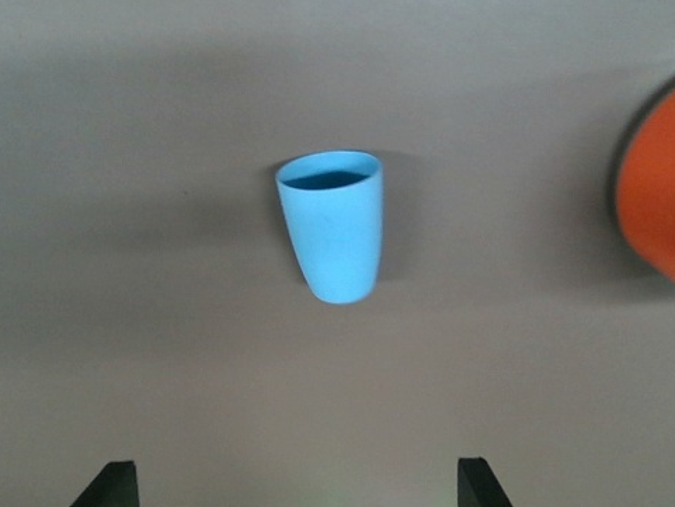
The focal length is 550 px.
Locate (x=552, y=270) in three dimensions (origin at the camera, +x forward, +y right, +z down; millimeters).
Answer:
(477, 189, 15)

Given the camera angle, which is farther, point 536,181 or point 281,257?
point 281,257

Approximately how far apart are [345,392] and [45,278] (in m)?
0.30

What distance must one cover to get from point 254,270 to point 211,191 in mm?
79

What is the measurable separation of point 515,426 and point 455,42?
38.1 centimetres

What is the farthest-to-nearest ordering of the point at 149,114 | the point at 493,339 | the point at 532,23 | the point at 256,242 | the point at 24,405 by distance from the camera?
the point at 24,405 > the point at 493,339 > the point at 256,242 > the point at 149,114 > the point at 532,23

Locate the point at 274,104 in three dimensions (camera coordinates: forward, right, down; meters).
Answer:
(0.416, -0.048, -0.113)

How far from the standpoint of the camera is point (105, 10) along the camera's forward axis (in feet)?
1.27

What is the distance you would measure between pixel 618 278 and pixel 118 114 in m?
0.44

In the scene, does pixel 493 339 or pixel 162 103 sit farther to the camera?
pixel 493 339

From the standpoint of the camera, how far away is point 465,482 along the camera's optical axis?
0.14 metres

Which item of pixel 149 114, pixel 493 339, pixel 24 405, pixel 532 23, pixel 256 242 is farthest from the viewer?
pixel 24 405

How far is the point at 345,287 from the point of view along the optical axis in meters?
0.43

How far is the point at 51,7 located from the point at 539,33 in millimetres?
349

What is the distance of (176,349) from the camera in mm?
514

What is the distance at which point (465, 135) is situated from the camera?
0.43 m

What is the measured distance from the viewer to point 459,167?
43.7 cm

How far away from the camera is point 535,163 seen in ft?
1.43

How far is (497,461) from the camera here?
579 millimetres

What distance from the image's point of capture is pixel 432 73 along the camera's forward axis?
0.41 meters

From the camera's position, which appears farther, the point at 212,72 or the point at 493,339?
the point at 493,339

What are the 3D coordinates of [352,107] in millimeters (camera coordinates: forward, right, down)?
(417, 12, -111)

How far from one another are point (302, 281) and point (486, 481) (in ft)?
1.18
